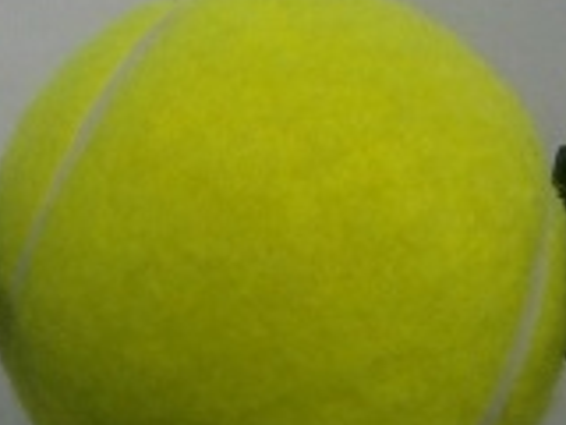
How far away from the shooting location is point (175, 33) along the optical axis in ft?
0.246

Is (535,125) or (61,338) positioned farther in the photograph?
(535,125)

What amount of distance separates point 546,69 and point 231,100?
0.088 meters

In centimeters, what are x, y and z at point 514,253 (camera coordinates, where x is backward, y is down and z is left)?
(-7.2, 0.4, -2.0)

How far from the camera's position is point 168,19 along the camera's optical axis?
7.7 cm

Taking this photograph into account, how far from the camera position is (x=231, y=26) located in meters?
0.074

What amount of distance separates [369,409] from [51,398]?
1.18 inches

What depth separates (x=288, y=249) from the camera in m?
0.064

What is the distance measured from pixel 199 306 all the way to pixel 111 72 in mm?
26

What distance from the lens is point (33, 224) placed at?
72 millimetres

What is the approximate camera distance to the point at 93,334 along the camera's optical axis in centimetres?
6.7

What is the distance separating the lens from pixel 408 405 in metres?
0.067

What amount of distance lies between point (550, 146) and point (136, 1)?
76 millimetres

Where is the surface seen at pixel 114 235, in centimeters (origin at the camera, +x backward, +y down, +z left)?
(-6.6, 0.2, 1.5)

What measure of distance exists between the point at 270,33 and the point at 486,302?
0.031m

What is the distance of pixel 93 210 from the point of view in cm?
6.8

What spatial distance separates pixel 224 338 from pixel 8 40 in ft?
0.304

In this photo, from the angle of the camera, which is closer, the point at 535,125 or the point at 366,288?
the point at 366,288

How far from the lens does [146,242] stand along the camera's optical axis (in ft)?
0.215

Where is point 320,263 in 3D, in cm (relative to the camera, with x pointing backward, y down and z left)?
(-6.4, 0.4, -0.3)

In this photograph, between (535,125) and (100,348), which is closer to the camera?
(100,348)
